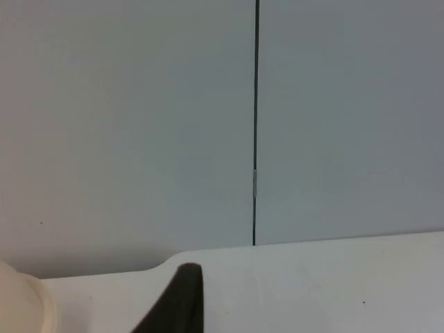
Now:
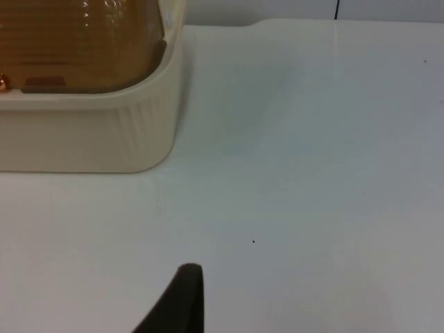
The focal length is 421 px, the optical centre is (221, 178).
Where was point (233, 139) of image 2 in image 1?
out of view
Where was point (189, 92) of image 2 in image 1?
out of view
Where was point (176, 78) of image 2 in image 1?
out of view
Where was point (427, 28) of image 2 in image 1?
[354, 247]
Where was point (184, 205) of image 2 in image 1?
out of view
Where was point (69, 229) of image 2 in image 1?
out of view
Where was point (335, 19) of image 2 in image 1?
[253, 245]
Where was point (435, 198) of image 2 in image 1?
out of view
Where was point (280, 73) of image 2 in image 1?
out of view
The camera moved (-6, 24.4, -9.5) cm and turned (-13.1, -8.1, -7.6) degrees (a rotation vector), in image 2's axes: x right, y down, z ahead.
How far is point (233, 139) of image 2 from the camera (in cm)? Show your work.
In image 1: out of view, so can't triangulate
Depth ≈ 55.4 cm
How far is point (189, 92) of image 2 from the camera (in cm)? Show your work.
In image 1: out of view, so can't triangulate
Depth ≈ 62.1 cm
